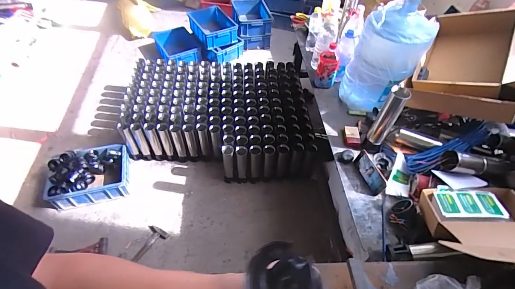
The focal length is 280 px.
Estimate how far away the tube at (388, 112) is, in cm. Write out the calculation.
Edges: (404, 87), (370, 143)
True size ≈ 24.0 cm
Apparent size = √((404 - 370)² + (143 - 87)²) = 66 px
Depth = focal length × true size / apparent size = 280 × 24.0 / 66 = 101.8 cm
